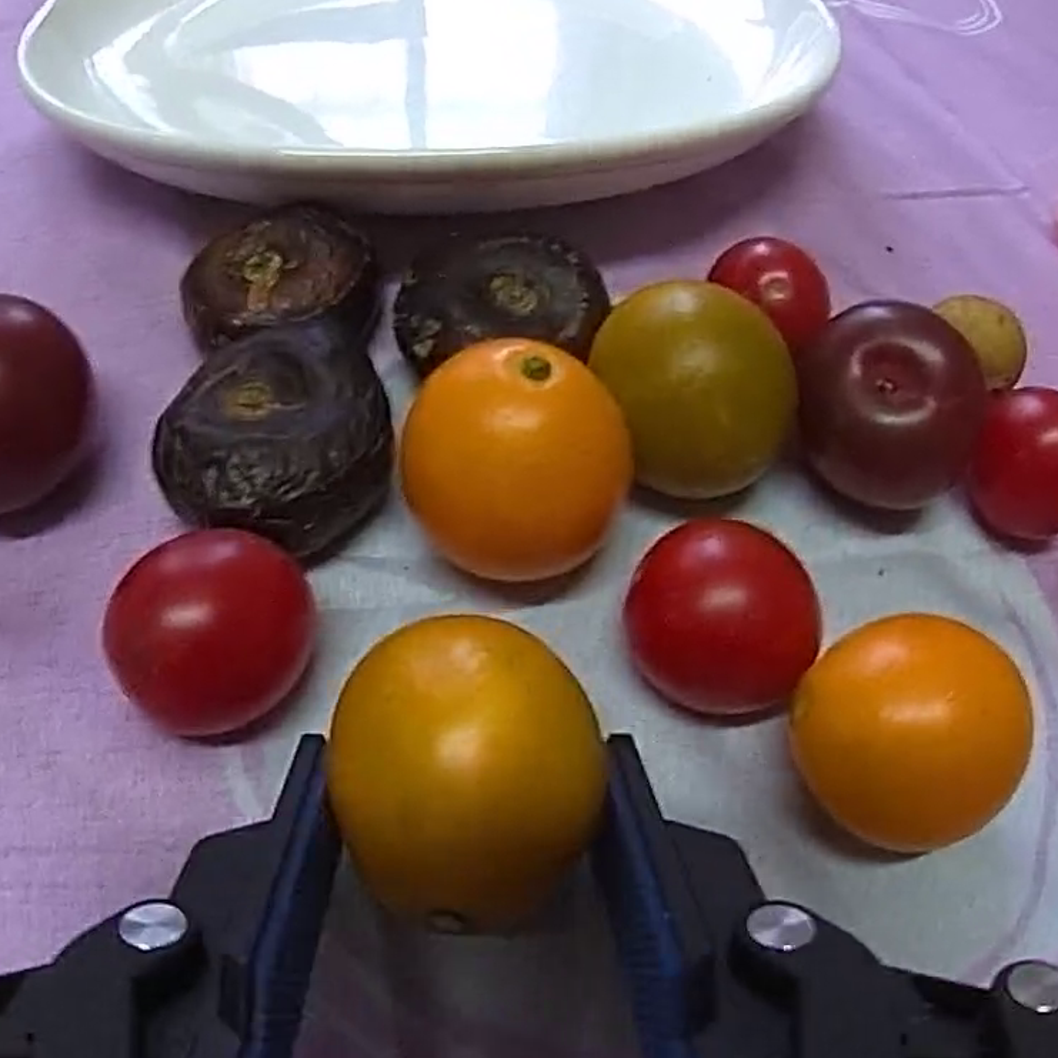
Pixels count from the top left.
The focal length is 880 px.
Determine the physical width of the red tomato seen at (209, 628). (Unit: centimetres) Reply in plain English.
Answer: 3.2 cm wide.
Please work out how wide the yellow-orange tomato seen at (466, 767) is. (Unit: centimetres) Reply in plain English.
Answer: About 3.4 cm, judging by the image.
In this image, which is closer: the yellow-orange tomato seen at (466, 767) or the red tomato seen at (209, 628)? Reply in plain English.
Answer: The yellow-orange tomato is nearer the lens.
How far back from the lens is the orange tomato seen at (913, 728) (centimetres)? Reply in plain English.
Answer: Approximately 10.4 cm.
